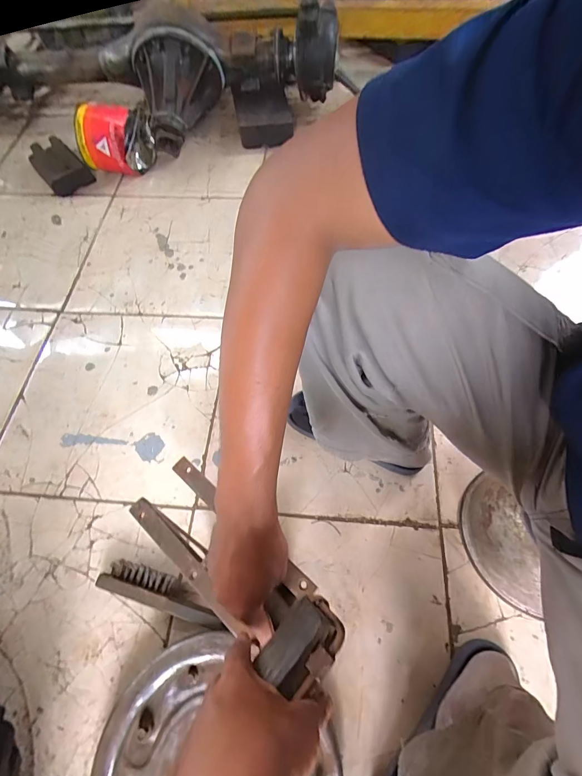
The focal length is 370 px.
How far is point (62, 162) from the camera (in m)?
0.992
